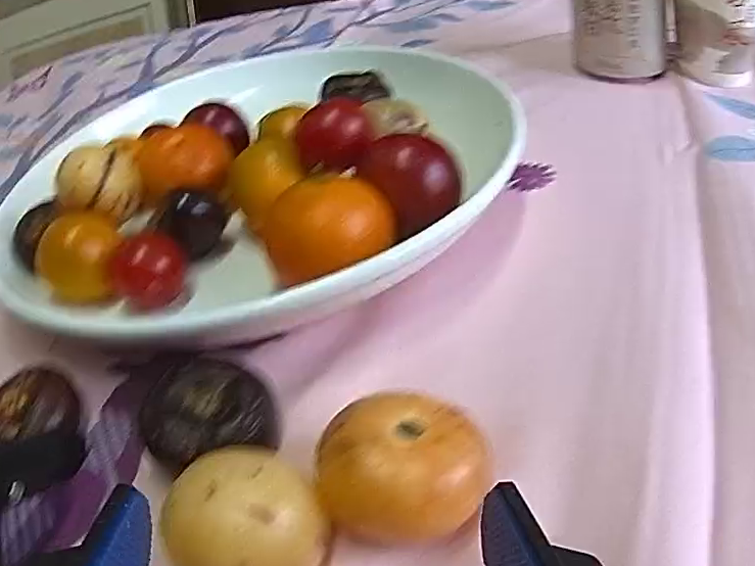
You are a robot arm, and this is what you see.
Query: What would you say the width of the tan-orange round fruit at (403, 465) is? Roughly is fine.
Result: 4 centimeters
Query: What's the distance from my viewpoint to the orange fruit at (323, 225)? Roughly is fine.
Result: 20 centimeters
Query: I'd like the distance from the camera to the small red fruit at (334, 133). Roughly is fine.
Result: 23 centimeters
Query: Give the 3D distance separating the orange fruit at (323, 225) and the small red fruit at (334, 133). Roughly is fine.
Result: 5 centimeters
Query: depth from camera for the plate
Roughly is fine.
Result: 25 centimeters
